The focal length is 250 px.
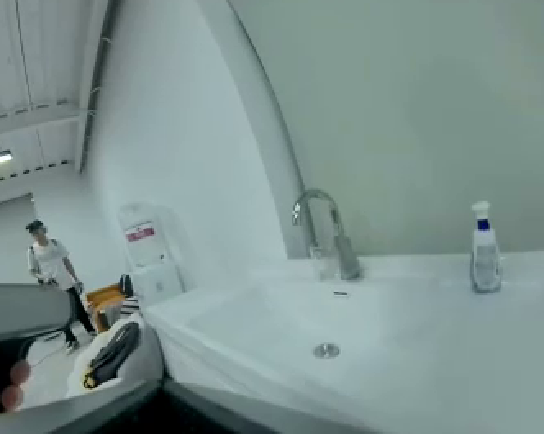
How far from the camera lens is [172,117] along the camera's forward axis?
1.253m

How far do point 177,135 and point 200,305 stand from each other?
37.18 inches

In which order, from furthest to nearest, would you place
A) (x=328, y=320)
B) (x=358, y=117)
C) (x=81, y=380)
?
(x=81, y=380)
(x=358, y=117)
(x=328, y=320)

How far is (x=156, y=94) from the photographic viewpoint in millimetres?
1302

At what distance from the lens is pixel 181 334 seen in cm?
54.6

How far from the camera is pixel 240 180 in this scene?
102.8 centimetres

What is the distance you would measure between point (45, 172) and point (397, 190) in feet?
14.841

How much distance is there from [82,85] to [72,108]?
0.551m

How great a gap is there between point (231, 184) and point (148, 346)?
107.7 cm

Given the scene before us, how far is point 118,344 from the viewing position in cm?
113.2

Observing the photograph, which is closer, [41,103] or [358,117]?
[358,117]

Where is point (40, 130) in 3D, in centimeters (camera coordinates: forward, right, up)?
(216.5, -270.8, 127.5)

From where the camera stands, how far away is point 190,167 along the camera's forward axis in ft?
4.104

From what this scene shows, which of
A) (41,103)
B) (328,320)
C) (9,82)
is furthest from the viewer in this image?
(41,103)

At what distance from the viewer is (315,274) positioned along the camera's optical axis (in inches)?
30.21

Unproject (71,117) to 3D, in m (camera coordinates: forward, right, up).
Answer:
(2.135, -2.105, 1.267)

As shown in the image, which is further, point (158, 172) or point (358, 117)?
point (158, 172)

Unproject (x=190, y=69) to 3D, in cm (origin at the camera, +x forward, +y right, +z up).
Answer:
(104.9, -31.7, 69.0)

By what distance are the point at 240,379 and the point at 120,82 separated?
214.3 centimetres

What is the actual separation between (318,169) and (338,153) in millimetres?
96

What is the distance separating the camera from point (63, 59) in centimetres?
156.8

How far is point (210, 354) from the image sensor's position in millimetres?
442

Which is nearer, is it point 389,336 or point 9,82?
point 389,336
